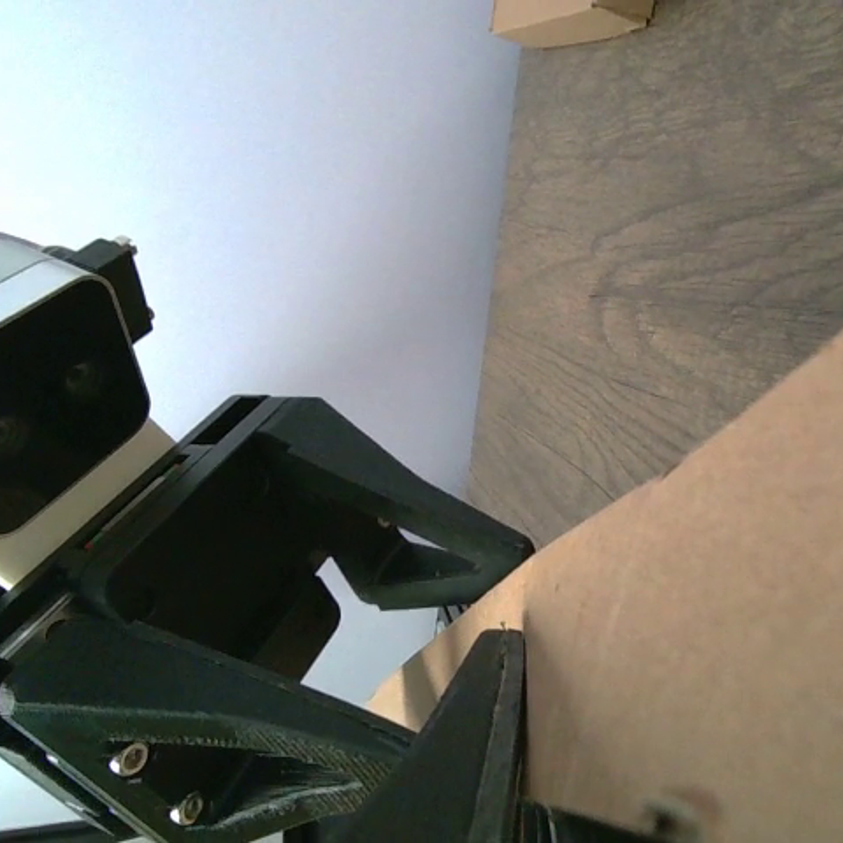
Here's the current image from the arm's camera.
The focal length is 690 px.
Does the end effector need a leftward or rightward shift to align with the box at (554, 27)?
A. right
B. left
Answer:
A. right
How far does the hand have to reach forward to get level with the box at (554, 27)?
A. 0.124 m
B. 0.070 m
C. 0.221 m
D. 0.393 m
Answer:
D. 0.393 m
Vertical offset of the box at (554, 27) w.r.t. gripper axis, end-effector frame.
A. 0.113 m up
B. 0.113 m down
Answer:
A. 0.113 m up
